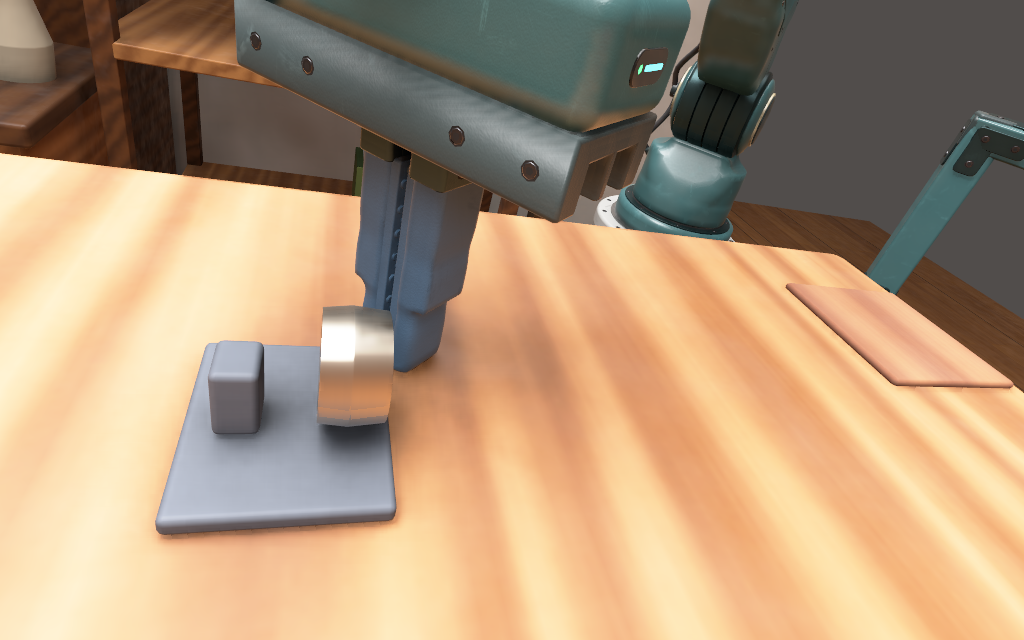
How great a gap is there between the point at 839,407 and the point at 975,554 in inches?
2.81

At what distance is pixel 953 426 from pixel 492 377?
0.219 m

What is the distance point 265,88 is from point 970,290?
13.974ft

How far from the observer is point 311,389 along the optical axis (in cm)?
17.6

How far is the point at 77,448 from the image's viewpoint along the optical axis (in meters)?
0.147

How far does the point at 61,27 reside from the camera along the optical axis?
1461 millimetres

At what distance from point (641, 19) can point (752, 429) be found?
16.7 centimetres

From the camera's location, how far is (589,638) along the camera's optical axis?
0.456ft

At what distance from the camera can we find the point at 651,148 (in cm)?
62.9

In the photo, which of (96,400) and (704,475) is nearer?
(96,400)

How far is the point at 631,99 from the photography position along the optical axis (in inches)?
4.97

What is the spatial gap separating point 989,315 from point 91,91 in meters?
4.340

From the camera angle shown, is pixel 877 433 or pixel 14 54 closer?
pixel 877 433

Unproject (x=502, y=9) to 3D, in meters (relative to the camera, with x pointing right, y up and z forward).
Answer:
(-0.002, 0.062, 0.113)

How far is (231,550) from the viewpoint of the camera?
0.444 ft

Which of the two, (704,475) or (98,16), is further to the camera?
(98,16)

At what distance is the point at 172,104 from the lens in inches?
84.03

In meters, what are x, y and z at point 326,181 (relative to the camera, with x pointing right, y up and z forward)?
(-0.631, 0.471, 1.926)

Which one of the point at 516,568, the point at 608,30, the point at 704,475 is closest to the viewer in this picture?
the point at 608,30

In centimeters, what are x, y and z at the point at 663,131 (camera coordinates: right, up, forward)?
(71.7, 89.3, 268.2)

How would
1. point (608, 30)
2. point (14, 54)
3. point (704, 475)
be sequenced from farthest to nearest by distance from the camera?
point (14, 54) > point (704, 475) > point (608, 30)

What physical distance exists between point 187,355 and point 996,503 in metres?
0.303

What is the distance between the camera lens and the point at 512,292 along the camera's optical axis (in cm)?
26.4
